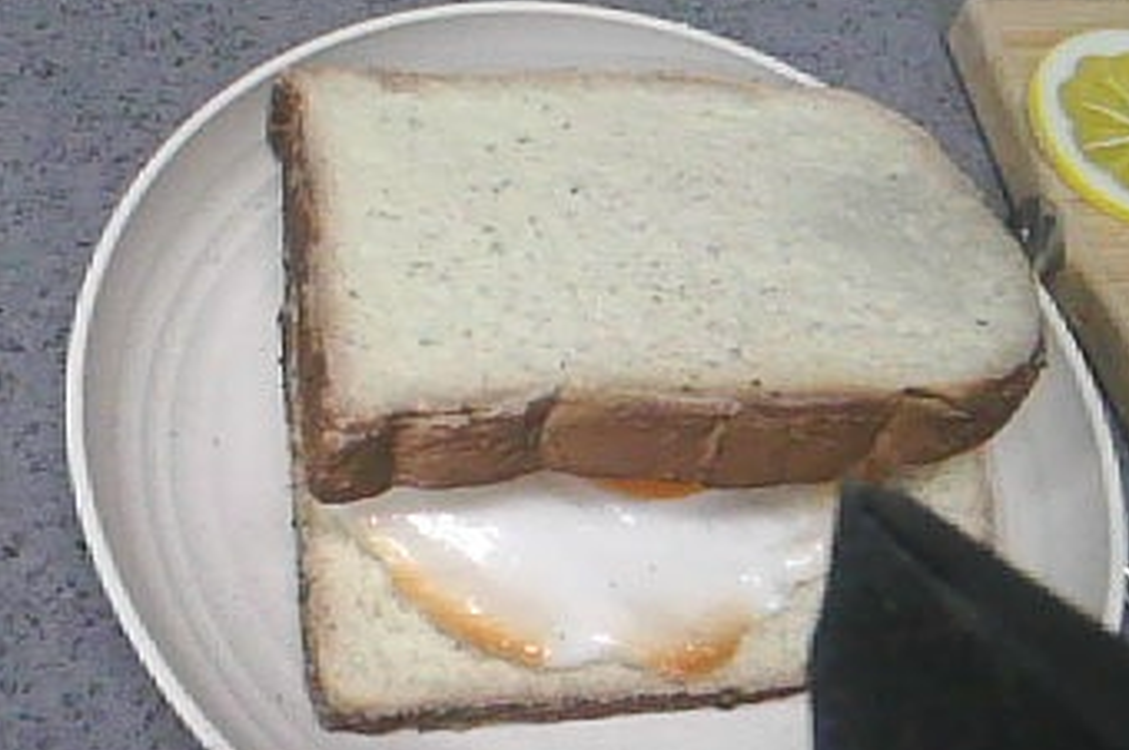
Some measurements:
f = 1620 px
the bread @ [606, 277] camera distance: 299 millimeters.
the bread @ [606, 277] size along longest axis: 144 millimeters.
